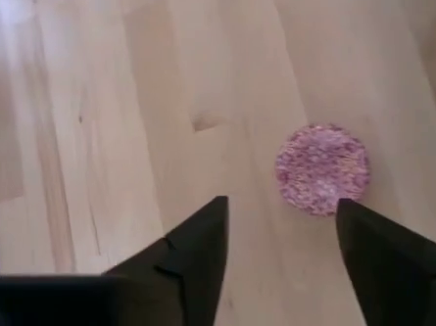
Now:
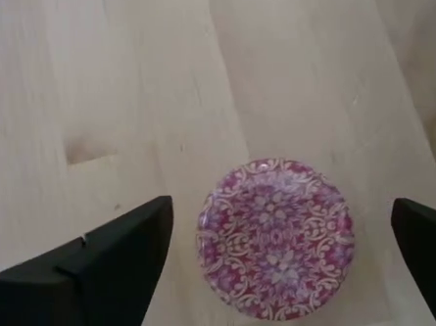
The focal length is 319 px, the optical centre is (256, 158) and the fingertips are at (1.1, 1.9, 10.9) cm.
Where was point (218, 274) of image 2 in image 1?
[288, 190]
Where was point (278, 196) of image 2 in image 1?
[323, 145]
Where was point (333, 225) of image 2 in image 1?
[357, 162]
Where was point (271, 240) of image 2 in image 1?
[319, 171]
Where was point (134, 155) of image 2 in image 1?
[234, 123]
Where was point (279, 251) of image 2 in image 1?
[324, 177]
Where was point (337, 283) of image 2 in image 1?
[359, 196]
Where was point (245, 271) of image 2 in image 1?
[303, 188]
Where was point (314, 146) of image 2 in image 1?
[352, 110]
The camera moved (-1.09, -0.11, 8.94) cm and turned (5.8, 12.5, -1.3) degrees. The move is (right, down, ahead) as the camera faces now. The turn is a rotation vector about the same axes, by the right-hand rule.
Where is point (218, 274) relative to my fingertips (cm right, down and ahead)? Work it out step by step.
Same point in image 1: (288, 190)
Lens distortion: small
With the camera's turn undone = (288, 190) rotated by (-5.8, -12.5, 1.3) degrees = (217, 223)
Disparity in y = 223 - 274 = -51 px
Pixels from centre = 223 - 158 = 65 px
Depth = (focal length · move down - pixels from centre · move ahead) / disparity = (319 · (-0.11) - 65 · 8.94) / (-51) = (-35.09 - 581.1) / (-51) = -616.19 / (-51) = 12.1 cm
Right of the camera = (x - centre x) · depth / focal length = (218 - 256) · 12.1 / 319 = -1.4 cm
Down from the camera = (y - centre y) · depth / focal length = (274 - 158) · 12.1 / 319 = 4.4 cm
Offset = (right, down, depth) - fingertips = (-1.4, 4.4, 12.1) - (1.1, 1.9, 10.9) = (-2.5, 2.5, 1.2) cm
Between the fingers? no
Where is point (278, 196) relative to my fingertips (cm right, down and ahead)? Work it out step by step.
Same point in image 1: (323, 145)
Lens distortion: small
With the camera's turn undone = (323, 145) rotated by (-5.8, -12.5, 1.3) degrees = (252, 178)
Disparity in x = 252 - 278 = -26 px
Pixels from centre = 252 - 256 = -4 px
Depth = (focal length · move right - pixels from centre · move ahead) / disparity = (319 · (-1.09) - (-4) · 8.94) / (-26) = (-347.71 - (-35.76)) / (-26) = -311.95 / (-26) = 12.0 cm
Right of the camera = (x - centre x) · depth / focal length = (278 - 256) · 12.0 / 319 = 0.8 cm
Down from the camera = (y - centre y) · depth / focal length = (196 - 158) · 12.0 / 319 = 1.4 cm
Offset = (right, down, depth) - fingertips = (0.8, 1.4, 12.0) - (1.1, 1.9, 10.9) = (-0.3, -0.5, 1.1) cm
Between the fingers? maybe
